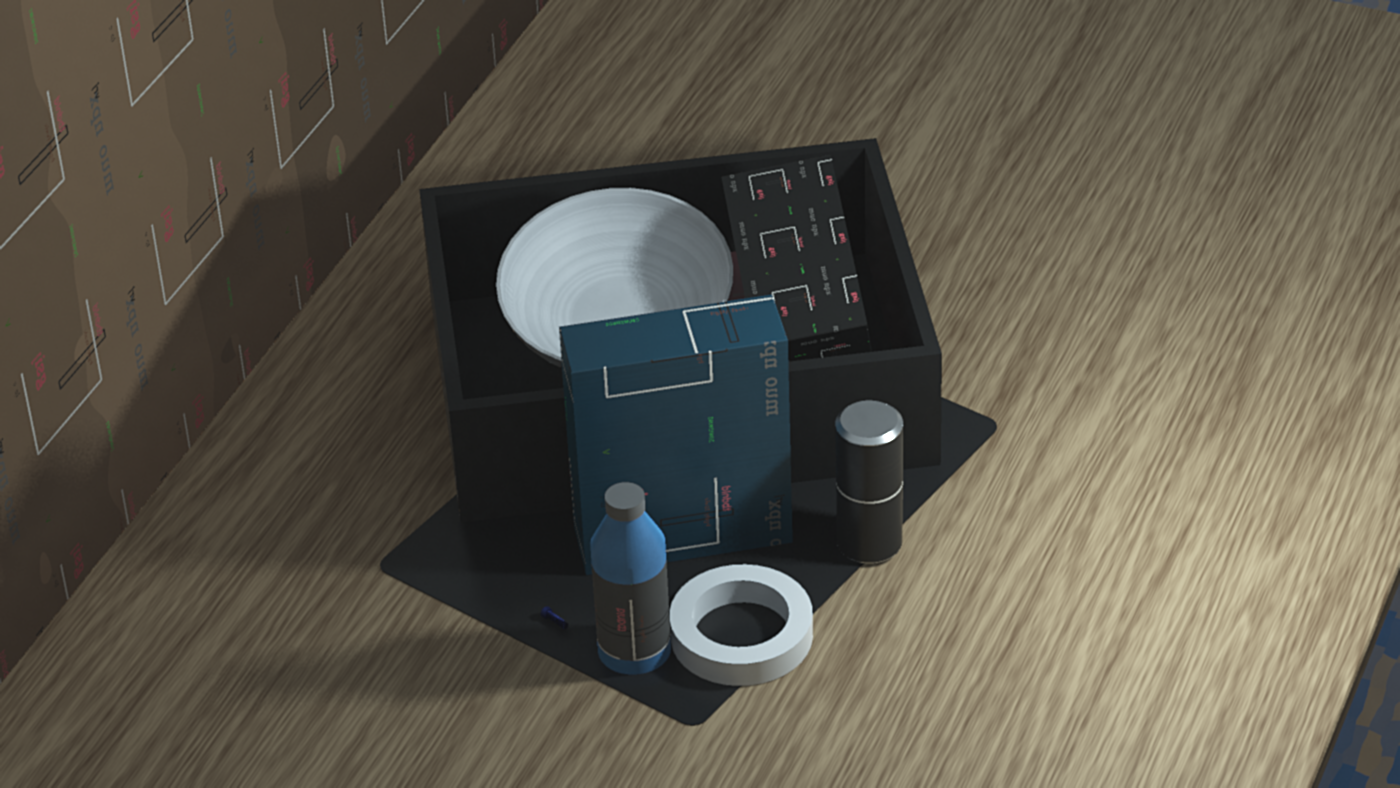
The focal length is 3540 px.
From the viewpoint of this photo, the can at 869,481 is 279 centimetres away.
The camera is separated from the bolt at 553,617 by 281 centimetres.
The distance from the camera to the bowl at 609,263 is 300 centimetres.
